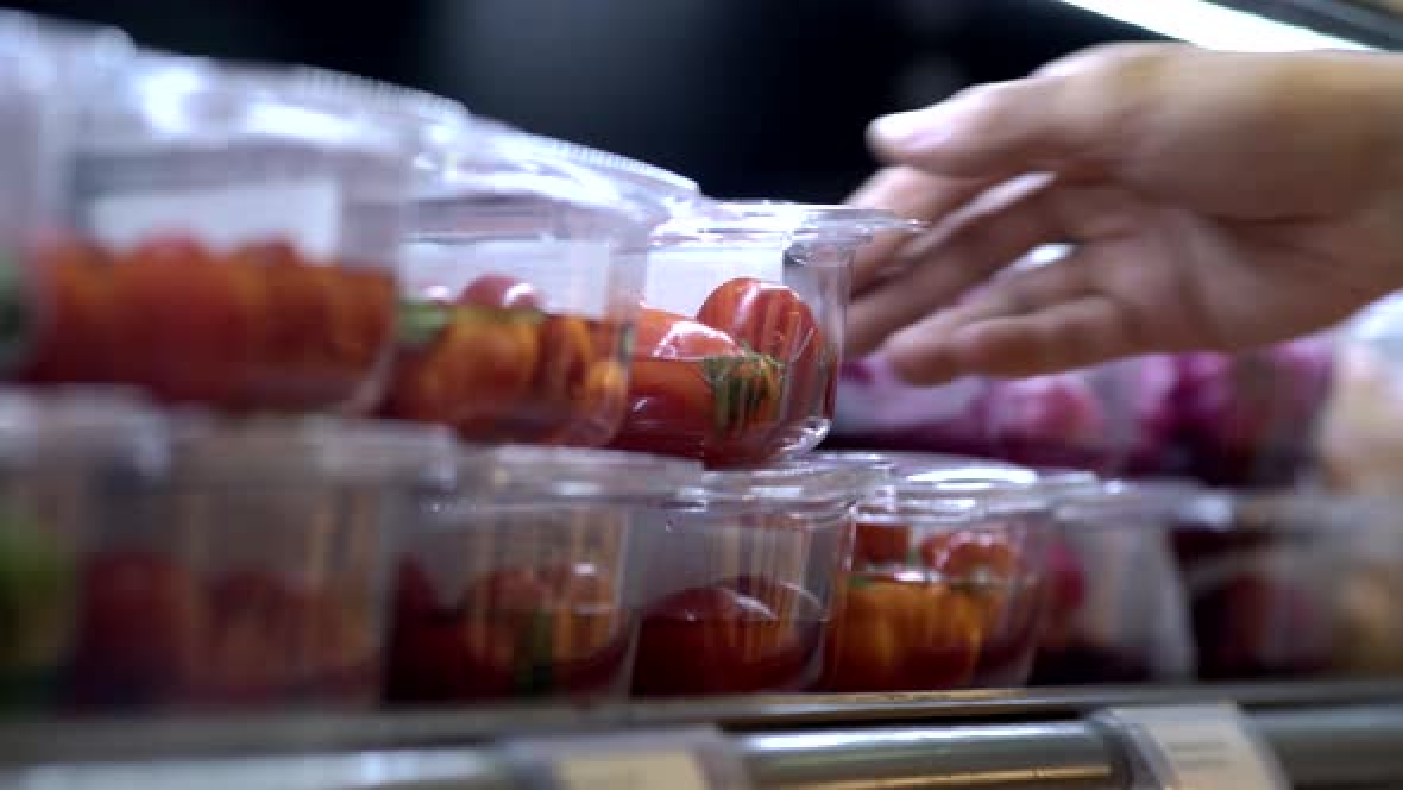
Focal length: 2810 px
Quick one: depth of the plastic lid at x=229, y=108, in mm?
Approximately 952 mm
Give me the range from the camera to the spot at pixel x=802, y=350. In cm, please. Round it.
Approximately 122 cm
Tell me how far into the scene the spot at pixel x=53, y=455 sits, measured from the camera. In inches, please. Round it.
Approximately 34 in
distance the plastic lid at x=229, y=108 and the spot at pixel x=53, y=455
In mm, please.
Approximately 145 mm
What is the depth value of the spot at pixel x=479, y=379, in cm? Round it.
Approximately 103 cm
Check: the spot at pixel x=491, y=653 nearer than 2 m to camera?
Yes
